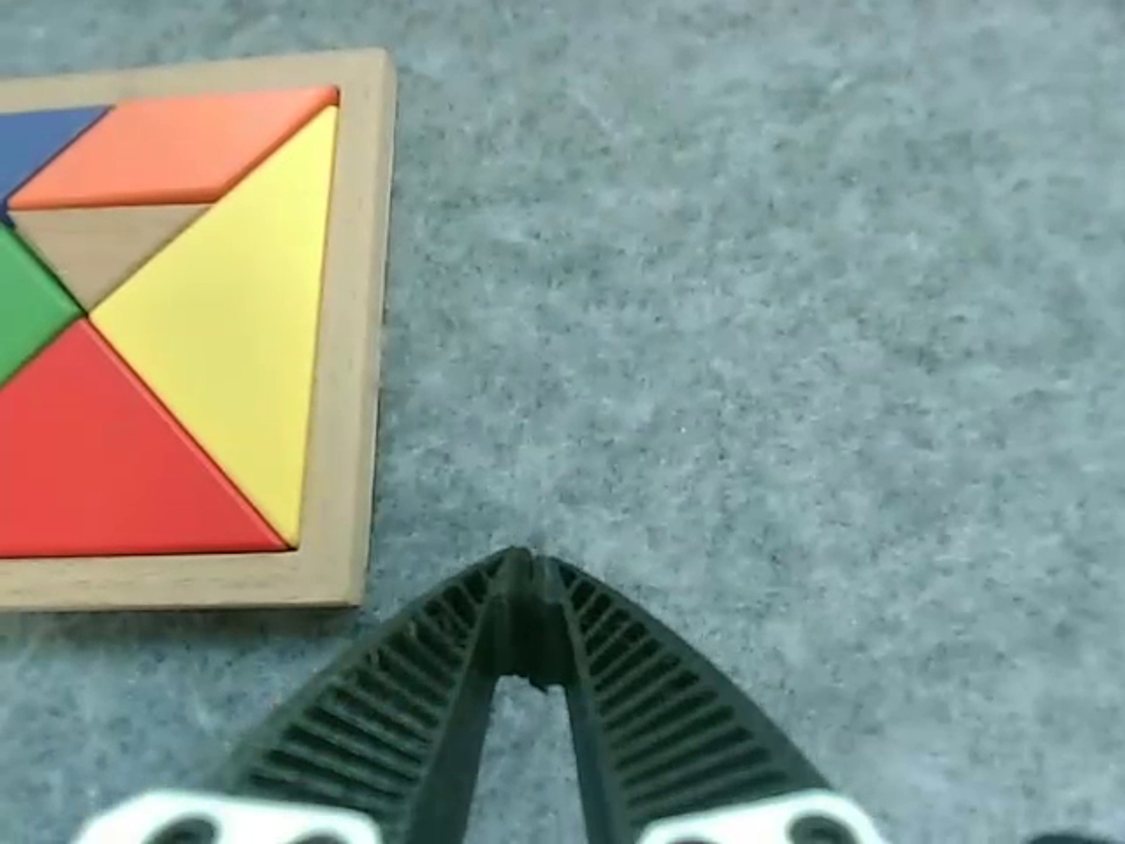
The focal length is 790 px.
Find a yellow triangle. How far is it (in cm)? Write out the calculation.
Position in the image: (213, 320)
Endpoints: (99, 306), (315, 326)
Size in pixels = √((315 − 99)² + (326 − 306)²) = 217 px
Actual size ≈ 4.6 cm
Distance = focal length × actual size / size in pixels = 790 × 4.6 / 217 = 16.7 cm
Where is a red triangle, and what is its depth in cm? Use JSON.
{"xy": [102, 475], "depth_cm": 15.2}
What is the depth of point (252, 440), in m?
0.152
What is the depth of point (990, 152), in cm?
16.3
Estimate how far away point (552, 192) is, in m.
0.170
